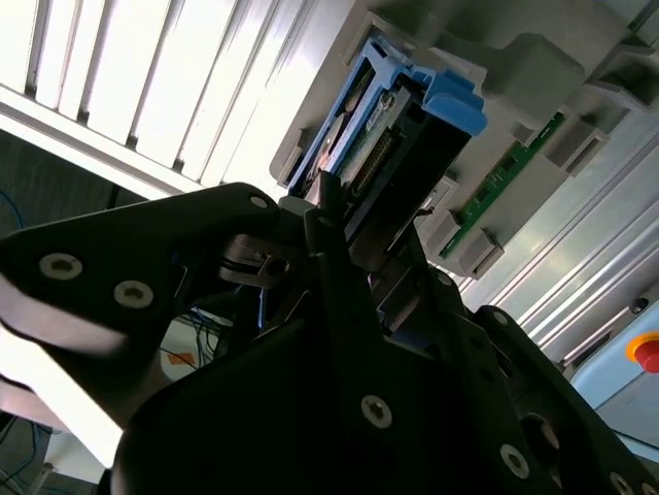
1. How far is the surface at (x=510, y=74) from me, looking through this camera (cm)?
about 15.9 cm
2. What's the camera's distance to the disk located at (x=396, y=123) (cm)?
about 12.5 cm
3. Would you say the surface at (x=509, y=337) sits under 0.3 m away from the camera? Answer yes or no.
yes
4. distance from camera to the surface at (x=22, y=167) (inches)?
about 49.1 in
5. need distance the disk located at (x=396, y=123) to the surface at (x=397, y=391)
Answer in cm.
about 8.3 cm
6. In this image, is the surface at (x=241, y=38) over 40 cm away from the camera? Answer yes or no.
no
